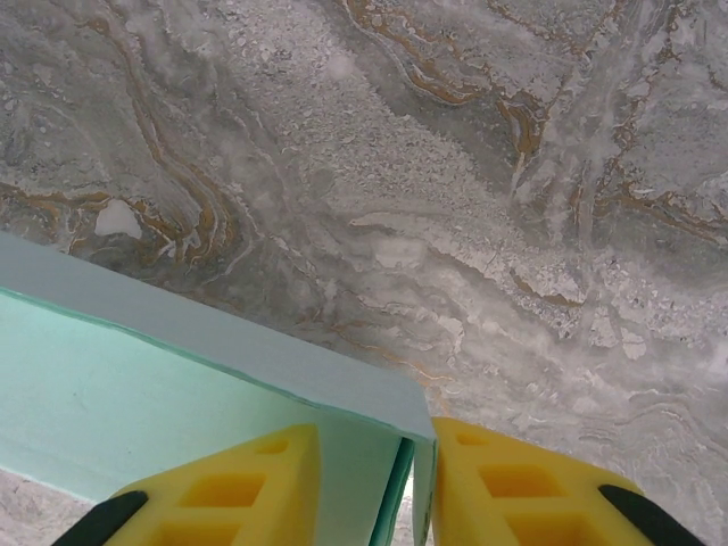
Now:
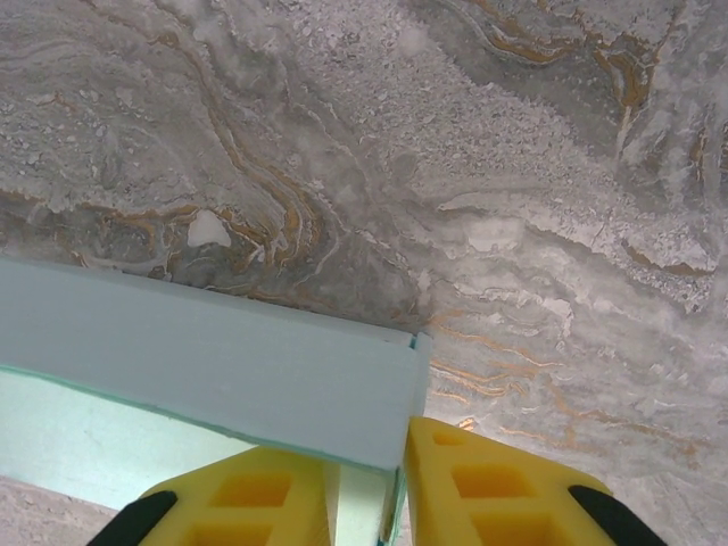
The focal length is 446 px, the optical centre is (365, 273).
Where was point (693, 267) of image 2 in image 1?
[567, 299]
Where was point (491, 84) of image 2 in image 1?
[408, 116]
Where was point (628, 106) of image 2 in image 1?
[522, 152]
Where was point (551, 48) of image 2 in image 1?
[461, 92]
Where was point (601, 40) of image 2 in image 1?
[504, 92]
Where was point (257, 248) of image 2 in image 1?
[168, 243]
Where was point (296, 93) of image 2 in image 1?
[224, 98]
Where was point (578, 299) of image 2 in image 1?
[469, 319]
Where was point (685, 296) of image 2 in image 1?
[559, 323]
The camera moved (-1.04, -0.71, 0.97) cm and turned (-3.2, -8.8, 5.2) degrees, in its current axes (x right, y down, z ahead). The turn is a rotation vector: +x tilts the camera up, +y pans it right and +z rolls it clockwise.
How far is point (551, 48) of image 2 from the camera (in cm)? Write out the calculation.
Same point in image 1: (461, 92)
Lens distortion: small
Without the rotation = (461, 92) rotated by (3.2, 8.8, -5.2) degrees = (520, 42)
Disparity in x = 520 - 551 = -31 px
Pixels from centre = 520 - 365 = 155 px
Depth = (focal length × move right - pixels from centre × move ahead) / disparity = (446 × (-1.04) - 155 × 0.97) / (-31) = (-463.84 - 150.35) / (-31) = -614.19 / (-31) = 19.8 cm
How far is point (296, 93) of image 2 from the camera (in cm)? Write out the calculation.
Same point in image 1: (224, 98)
Lens distortion: small
Without the rotation = (224, 98) rotated by (3.2, 8.8, -5.2) degrees = (278, 86)
Disparity in x = 278 - 296 = -18 px
Pixels from centre = 278 - 365 = -87 px
Depth = (focal length × move right - pixels from centre × move ahead) / disparity = (446 × (-1.04) - (-87) × 0.97) / (-18) = (-463.84 - (-84.39)) / (-18) = -379.45 / (-18) = 21.1 cm
